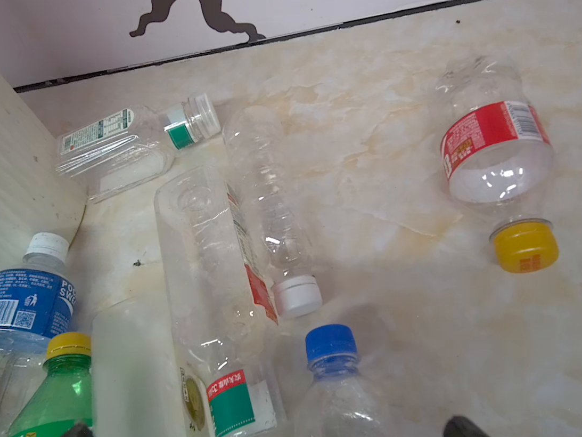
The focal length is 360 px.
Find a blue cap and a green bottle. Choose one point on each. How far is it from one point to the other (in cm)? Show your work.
Blue cap: pixel (330, 340), depth ≈ 21.0 cm
Green bottle: pixel (57, 406), depth ≈ 22.5 cm
Gap across the image ≈ 17.5 cm
Depth gap = 22.5 − 21.0 = 1.5 cm
Total distance = √(gap across the image² + depth gap²) = √(17.5² + 1.5²) = 17.6 cm
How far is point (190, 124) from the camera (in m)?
0.351
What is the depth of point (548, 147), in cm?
21.8
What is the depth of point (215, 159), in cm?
37.3
